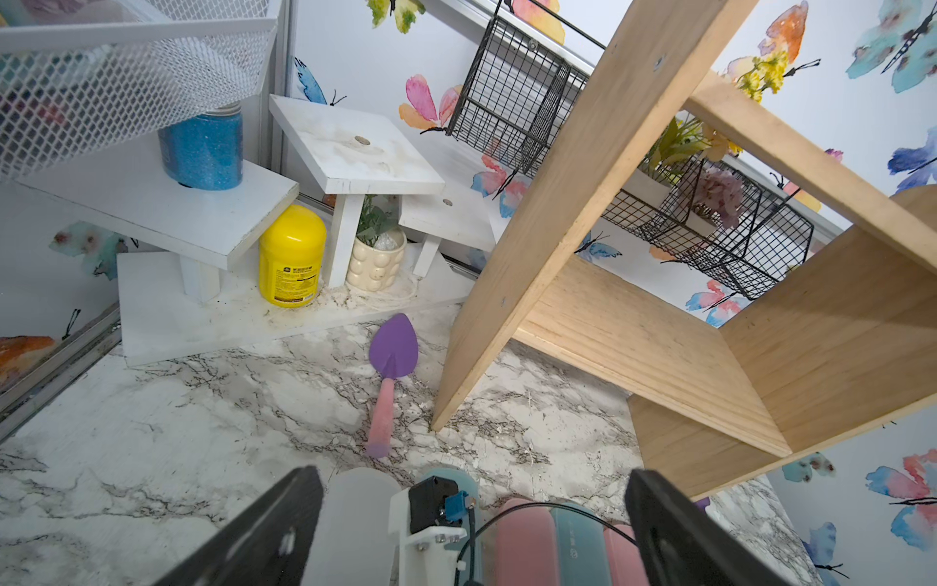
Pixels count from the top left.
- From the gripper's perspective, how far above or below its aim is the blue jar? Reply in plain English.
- The up/down move of the end effector in its own frame that lines it up with the blue jar is 7.2 cm up.
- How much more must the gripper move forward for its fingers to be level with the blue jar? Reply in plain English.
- In the pointing direction, the distance still to close between the jaws and the blue jar is 26.4 cm.
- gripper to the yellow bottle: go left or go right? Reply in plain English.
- The yellow bottle lies to the gripper's left.
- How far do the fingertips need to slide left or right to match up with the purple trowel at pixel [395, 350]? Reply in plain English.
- The side offset from the fingertips to the purple trowel works out to 11.5 cm to the left.
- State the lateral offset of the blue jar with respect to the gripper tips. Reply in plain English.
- The sideways correction needed to align the end effector with the blue jar is 24.6 cm to the left.
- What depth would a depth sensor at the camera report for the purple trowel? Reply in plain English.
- The camera is separated from the purple trowel by 48.9 cm.
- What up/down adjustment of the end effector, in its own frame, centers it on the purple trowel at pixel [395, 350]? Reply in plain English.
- The up/down offset of the purple trowel at pixel [395, 350] from the tool axis, in the gripper's own frame, is 19.8 cm down.
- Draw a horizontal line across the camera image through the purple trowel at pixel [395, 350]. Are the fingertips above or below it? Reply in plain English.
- In the camera image, the fingertips are below the purple trowel at pixel [395, 350].
